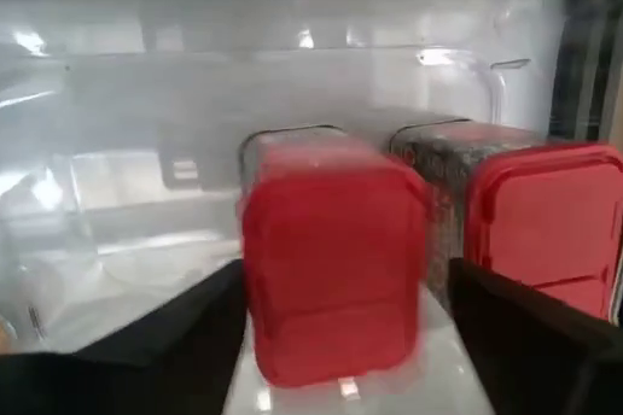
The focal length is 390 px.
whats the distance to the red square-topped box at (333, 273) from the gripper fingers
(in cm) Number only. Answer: 1.5
